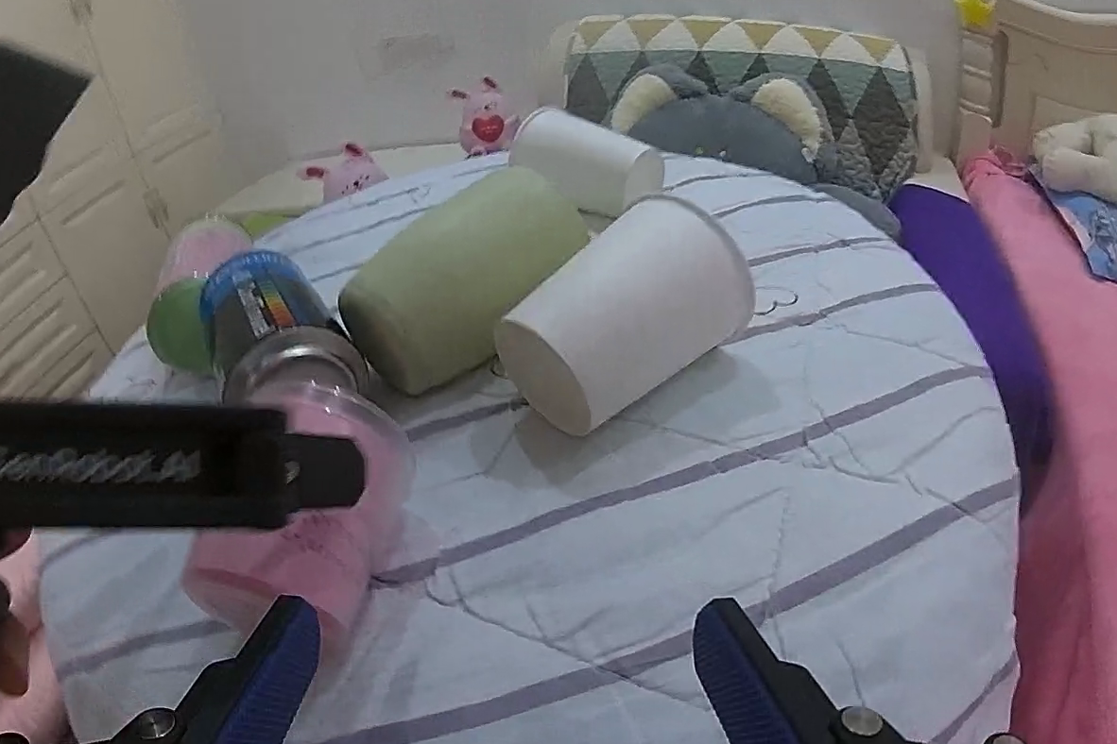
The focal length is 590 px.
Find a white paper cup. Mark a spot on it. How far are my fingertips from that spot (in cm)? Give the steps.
Where the fingertips would meet: pixel (507, 615), depth ≈ 12.9 cm
White paper cup: pixel (658, 291), depth ≈ 19.5 cm
Forward = object depth − fingertip depth = 19.5 − 12.9 = 6.6 cm
Right of the fingertips ≈ 5.4 cm
Down from the fingertips ≈ -9.4 cm
Distance = √(forward² + right² + down²) = √(6.6² + 5.4² + (-9.4)²) = 12.7 cm
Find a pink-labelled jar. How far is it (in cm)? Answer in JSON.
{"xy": [322, 559], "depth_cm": 15.5}
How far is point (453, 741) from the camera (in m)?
0.146
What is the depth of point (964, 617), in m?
0.136
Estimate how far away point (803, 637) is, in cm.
14.5
